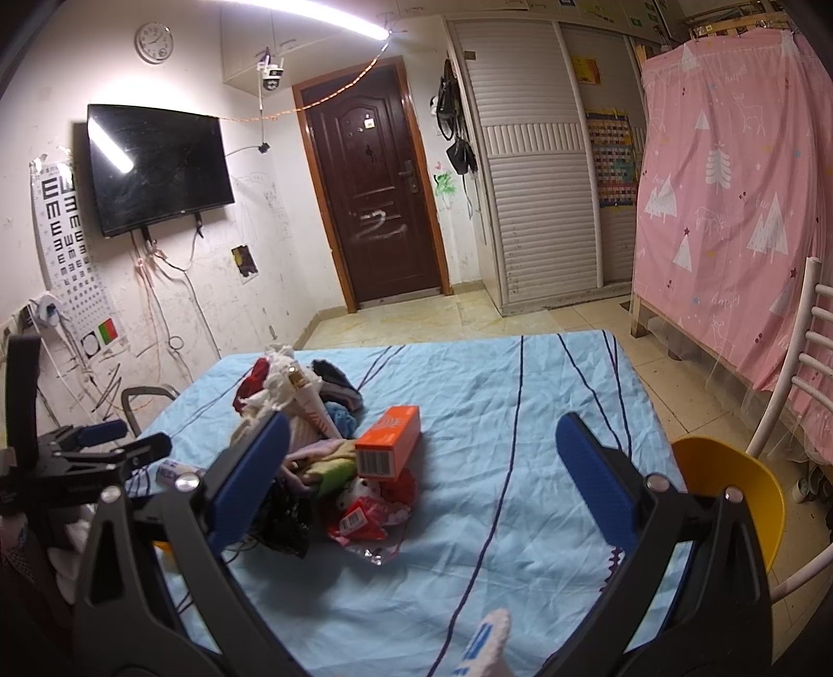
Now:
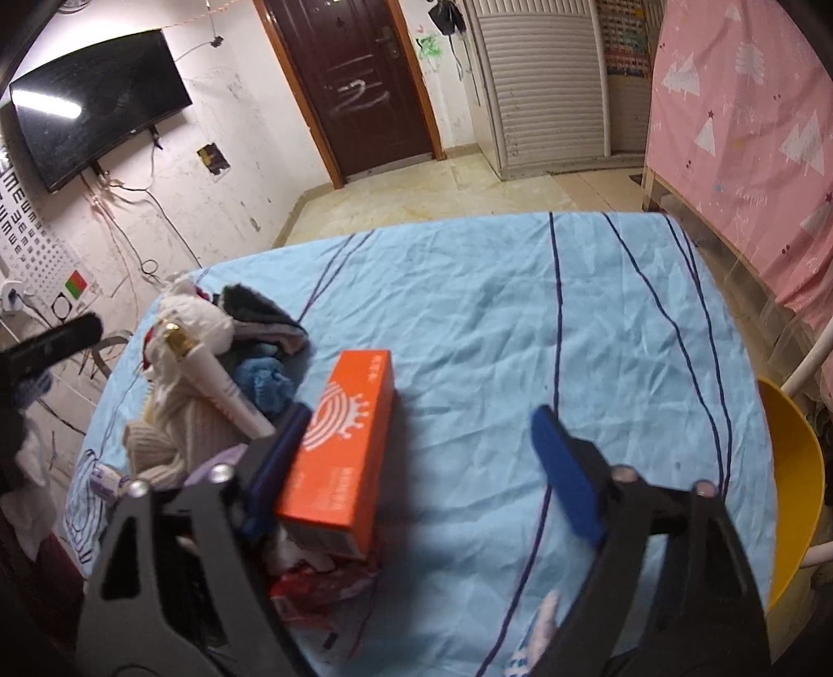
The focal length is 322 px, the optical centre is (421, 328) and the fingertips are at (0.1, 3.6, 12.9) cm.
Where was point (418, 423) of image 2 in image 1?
[434, 445]
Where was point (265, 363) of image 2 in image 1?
[341, 407]
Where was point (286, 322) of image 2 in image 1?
[352, 388]
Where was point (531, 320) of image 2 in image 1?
[502, 394]
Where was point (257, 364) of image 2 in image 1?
[336, 406]
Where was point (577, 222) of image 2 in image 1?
[538, 341]
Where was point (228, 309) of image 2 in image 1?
[317, 373]
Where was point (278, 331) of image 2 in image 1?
[347, 393]
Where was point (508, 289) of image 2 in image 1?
[490, 379]
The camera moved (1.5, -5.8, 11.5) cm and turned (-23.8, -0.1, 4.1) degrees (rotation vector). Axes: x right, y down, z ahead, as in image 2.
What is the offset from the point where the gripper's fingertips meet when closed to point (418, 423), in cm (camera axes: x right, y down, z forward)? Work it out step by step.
Same point in image 1: (434, 445)
Lens distortion: small
Corrected for the turn = (434, 445) rotated by (23.8, 0.1, -4.1) degrees = (437, 305)
Parallax in y = 305 − 423 = -118 px
Pixels from centre = 305 − 328 = -23 px
Depth = (focal length × move down − pixels from centre × move ahead) / parallax = (322 × (-5.8) − (-23) × 11.5) / (-118) = (-1867.6 − (-264.5)) / (-118) = -1603.1 / (-118) = 13.6 cm
Right of the camera = (x − centre x) × depth / focal length = (418 − 421) × 13.6 / 322 = -0.1 cm
Down from the camera = (y − centre y) × depth / focal length = (423 − 328) × 13.6 / 322 = 4.0 cm
From the fingertips = (right, down, depth) − fingertips = (-0.1, 4.0, 13.6) − (0.1, 3.6, 12.9) = (-0.2, 0.4, 0.7) cm
Would closing now pinch that exact spot? maybe
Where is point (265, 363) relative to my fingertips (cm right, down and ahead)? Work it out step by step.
Same point in image 1: (341, 407)
Lens distortion: small
Corrected for the turn = (341, 407) rotated by (23.8, 0.1, -4.1) degrees = (344, 277)
Parallax in y = 277 − 363 = -86 px
Pixels from centre = 277 − 328 = -51 px
Depth = (focal length × move down − pixels from centre × move ahead) / parallax = (322 × (-5.8) − (-51) × 11.5) / (-86) = (-1867.6 − (-586.5)) / (-86) = -1281.1 / (-86) = 14.9 cm
Right of the camera ≈ -8.0 cm
Down from the camera ≈ 1.8 cm
From the fingertips = (right, down, depth) − fingertips = (-8.0, 1.8, 14.9) − (0.1, 3.6, 12.9) = (-8.1, -1.8, 2.0) cm
Would closing now pinch that exact spot? no
